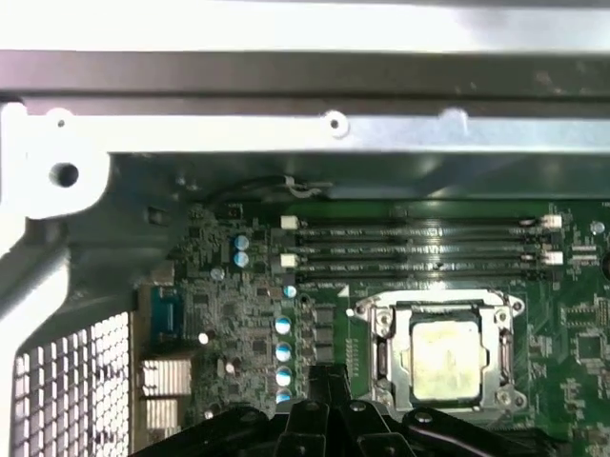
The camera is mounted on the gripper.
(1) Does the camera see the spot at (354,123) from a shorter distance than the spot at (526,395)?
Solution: yes
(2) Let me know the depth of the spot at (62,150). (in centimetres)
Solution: 6.8
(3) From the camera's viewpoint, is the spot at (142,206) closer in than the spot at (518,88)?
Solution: no
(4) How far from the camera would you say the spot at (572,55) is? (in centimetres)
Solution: 7.2
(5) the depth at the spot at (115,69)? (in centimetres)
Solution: 6.8
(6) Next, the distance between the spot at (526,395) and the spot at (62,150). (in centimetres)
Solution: 26.1
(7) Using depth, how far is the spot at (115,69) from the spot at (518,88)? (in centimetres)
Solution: 7.6
